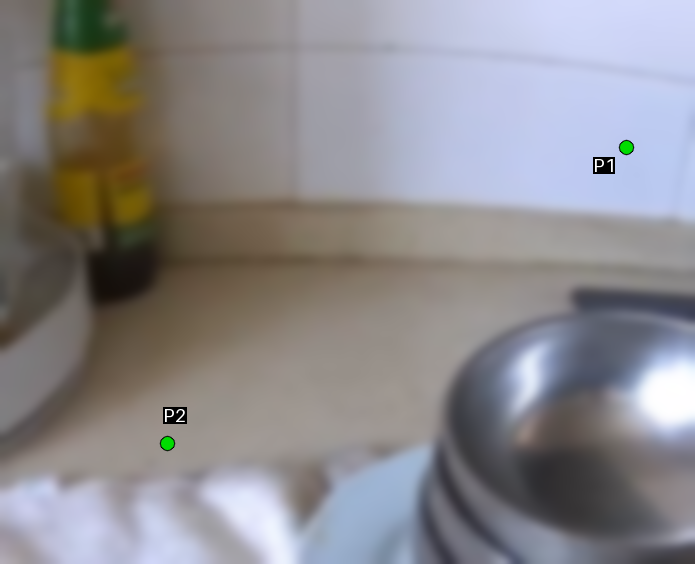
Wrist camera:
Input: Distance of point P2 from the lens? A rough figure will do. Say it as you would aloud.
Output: Thirty-nine centimetres
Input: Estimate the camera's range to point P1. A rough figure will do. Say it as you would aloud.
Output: Fifty-nine centimetres
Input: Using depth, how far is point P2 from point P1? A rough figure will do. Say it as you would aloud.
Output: Forty-two centimetres
